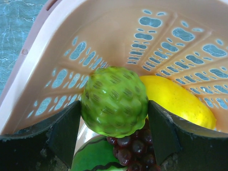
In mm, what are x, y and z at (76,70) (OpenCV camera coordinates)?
(-29, -12, 108)

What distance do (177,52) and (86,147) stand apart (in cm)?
18.1

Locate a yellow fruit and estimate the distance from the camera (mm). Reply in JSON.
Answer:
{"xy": [179, 102], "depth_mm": 162}

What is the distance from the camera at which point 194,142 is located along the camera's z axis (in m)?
0.060

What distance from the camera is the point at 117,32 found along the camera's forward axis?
0.110 metres

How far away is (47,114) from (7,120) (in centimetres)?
3.7

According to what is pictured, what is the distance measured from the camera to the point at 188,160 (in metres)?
0.067

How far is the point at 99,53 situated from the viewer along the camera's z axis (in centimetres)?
12.6

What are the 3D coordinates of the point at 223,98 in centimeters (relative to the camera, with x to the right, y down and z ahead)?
(11.2, 1.3, 13.9)

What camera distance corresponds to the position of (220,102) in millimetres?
149

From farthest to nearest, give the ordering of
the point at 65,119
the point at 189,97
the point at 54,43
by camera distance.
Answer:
1. the point at 189,97
2. the point at 65,119
3. the point at 54,43

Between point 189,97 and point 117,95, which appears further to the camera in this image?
point 189,97

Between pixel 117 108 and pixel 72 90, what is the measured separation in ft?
0.140

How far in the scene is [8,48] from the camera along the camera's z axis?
247 mm

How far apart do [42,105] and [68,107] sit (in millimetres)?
33

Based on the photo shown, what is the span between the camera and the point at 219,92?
0.442 feet

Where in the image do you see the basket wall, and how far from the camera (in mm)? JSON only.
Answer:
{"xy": [107, 31], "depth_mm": 103}

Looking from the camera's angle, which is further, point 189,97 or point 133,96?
point 189,97

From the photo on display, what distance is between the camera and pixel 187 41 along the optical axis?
0.092 meters
